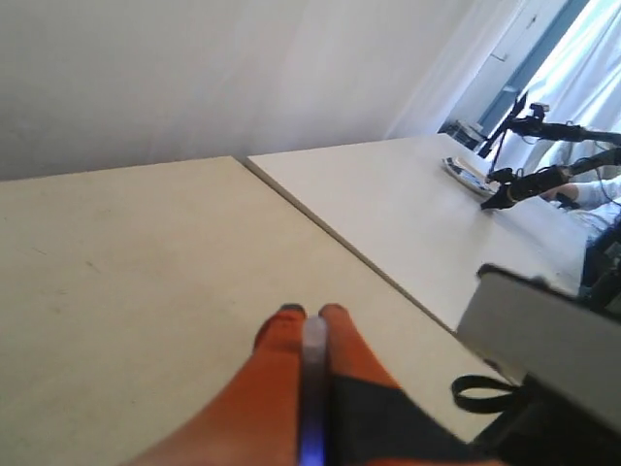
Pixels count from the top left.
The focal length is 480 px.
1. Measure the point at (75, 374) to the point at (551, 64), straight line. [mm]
Roughly 2974 mm.
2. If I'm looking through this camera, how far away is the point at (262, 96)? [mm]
The depth is 1000 mm.
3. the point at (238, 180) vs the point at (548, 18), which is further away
It's the point at (548, 18).
